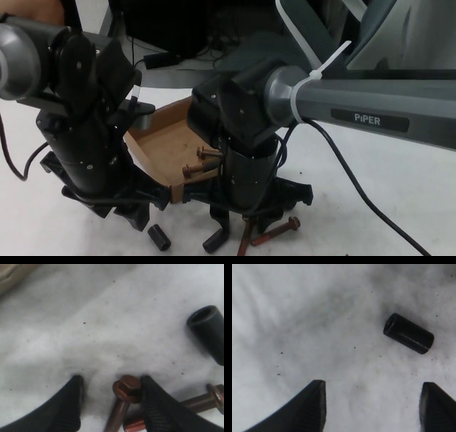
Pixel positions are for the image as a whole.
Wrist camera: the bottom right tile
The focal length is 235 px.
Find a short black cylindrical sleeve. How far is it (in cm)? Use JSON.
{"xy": [408, 333], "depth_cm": 16.1}
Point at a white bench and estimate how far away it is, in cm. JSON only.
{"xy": [290, 316], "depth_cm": 16.3}
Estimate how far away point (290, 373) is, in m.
0.173
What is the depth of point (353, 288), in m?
0.163
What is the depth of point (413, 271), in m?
0.166
